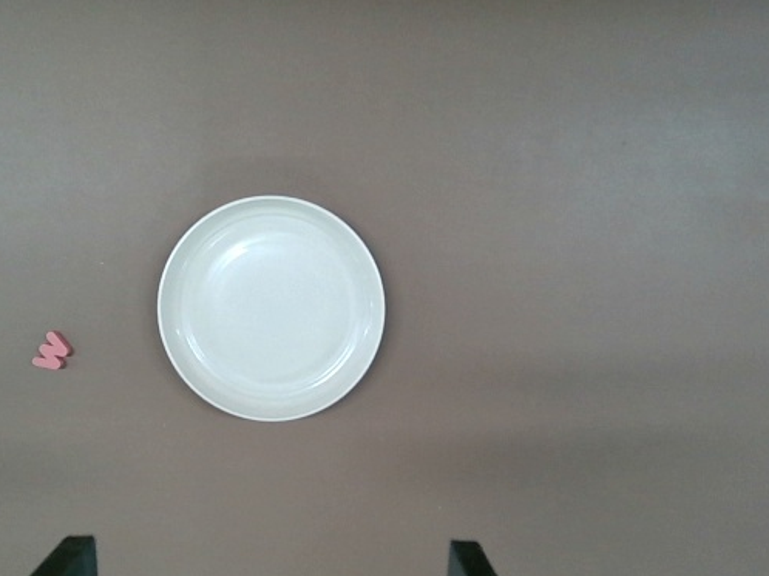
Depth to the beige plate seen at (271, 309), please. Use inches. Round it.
21 in, roughly.
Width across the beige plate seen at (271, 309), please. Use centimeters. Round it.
About 20 cm, judging by the image.
